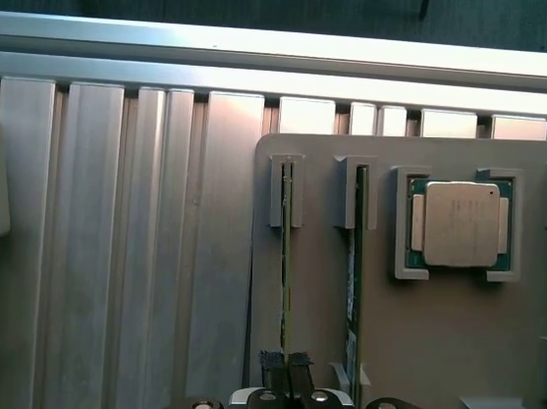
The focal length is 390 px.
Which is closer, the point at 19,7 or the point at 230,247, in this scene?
the point at 230,247

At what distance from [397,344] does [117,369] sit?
157 mm

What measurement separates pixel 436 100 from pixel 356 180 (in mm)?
76

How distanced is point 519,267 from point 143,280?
20.0 cm

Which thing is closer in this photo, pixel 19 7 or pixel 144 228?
pixel 144 228

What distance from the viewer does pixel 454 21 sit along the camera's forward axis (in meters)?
1.081

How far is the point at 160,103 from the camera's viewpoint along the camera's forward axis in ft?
0.717

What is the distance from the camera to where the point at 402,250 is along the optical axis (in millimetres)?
197

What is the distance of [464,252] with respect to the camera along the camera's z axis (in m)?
0.194

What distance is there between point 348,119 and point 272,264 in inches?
3.67

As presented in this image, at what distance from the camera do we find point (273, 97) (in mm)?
219

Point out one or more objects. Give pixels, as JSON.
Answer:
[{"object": "ram", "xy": [288, 256]}]

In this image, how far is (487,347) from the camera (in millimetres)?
208

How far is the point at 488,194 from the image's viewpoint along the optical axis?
0.195m

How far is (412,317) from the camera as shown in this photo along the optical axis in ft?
0.678

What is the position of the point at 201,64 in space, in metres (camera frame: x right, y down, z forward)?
(-0.041, -0.080, 0.220)

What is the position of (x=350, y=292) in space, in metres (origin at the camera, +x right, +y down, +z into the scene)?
(0.040, 0.046, 0.201)
